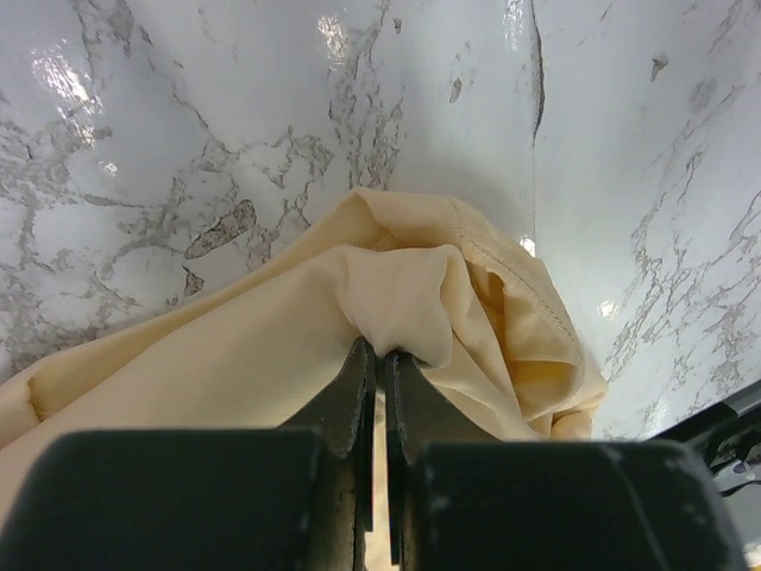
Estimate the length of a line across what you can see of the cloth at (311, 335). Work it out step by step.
Physical size ≈ 17.9 cm
Opposite edges: (12, 378), (558, 300)
Size in pixels = sqrt((558 - 12)^2 + (378 - 300)^2) = 552 px
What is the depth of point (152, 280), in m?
0.15
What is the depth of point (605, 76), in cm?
16.5
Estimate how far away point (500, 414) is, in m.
0.17
